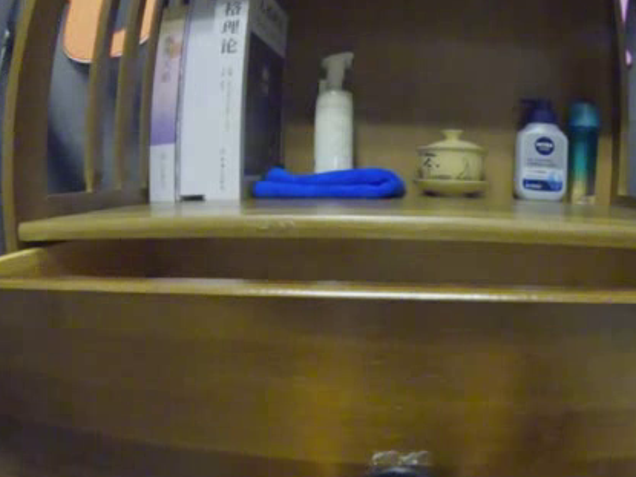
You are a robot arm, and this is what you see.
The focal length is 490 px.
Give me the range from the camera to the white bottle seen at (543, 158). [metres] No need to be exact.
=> 0.53 metres
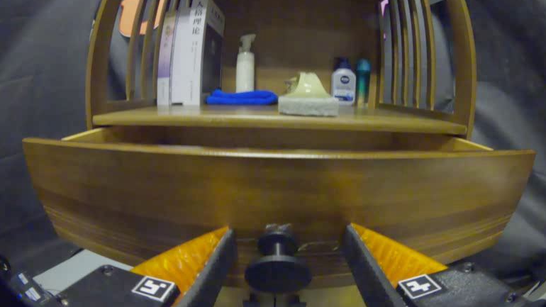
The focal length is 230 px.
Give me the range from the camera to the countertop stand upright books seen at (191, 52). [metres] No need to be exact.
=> 0.39 metres
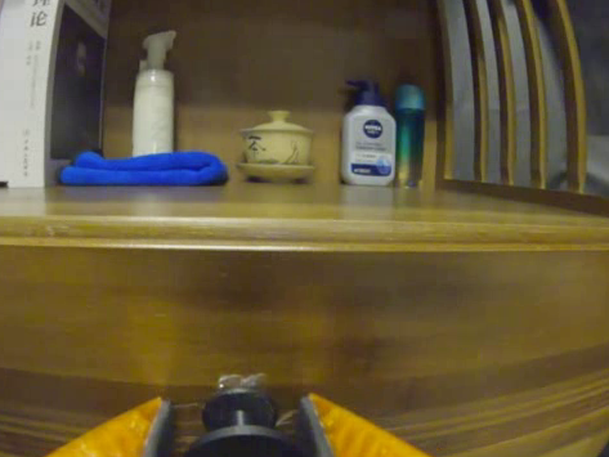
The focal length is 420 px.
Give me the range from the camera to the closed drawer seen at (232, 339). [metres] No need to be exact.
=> 0.14 metres
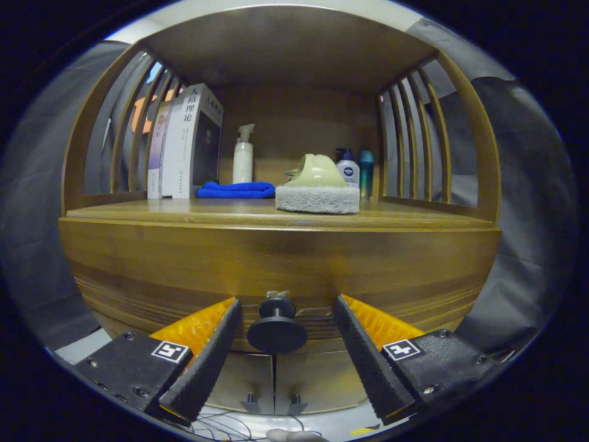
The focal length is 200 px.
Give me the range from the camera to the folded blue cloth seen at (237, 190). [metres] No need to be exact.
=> 0.33 metres
